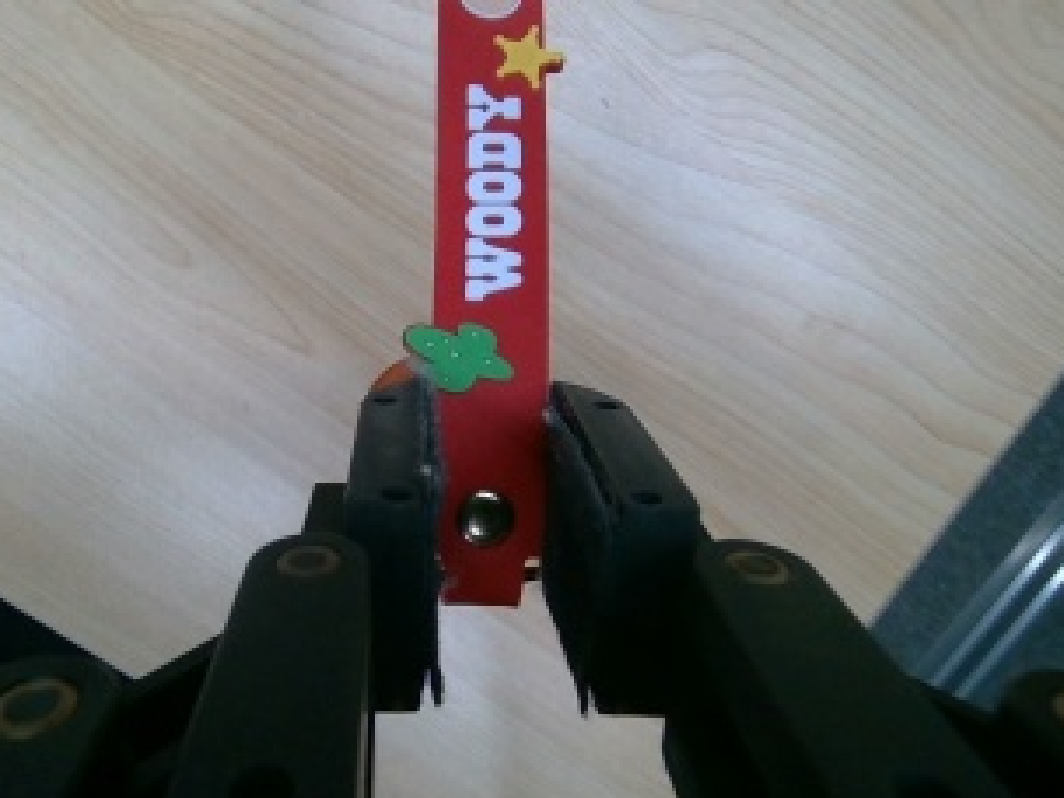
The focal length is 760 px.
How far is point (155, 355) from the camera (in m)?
0.26
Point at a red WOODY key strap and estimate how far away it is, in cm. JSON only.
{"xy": [481, 351], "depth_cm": 9.5}
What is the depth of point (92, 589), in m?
0.27
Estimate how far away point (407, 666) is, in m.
0.08
